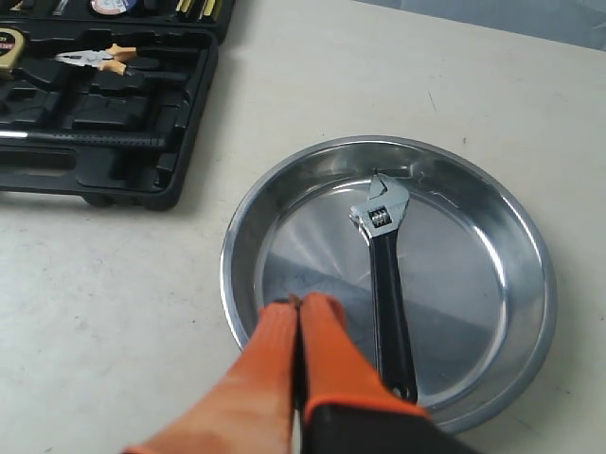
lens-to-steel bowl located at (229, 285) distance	33.4cm
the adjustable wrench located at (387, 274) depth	35.6cm
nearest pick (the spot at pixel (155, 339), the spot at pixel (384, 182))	the spot at pixel (155, 339)
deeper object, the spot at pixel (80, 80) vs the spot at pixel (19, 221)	the spot at pixel (80, 80)
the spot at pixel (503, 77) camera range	50.2cm
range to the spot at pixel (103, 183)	38.8cm
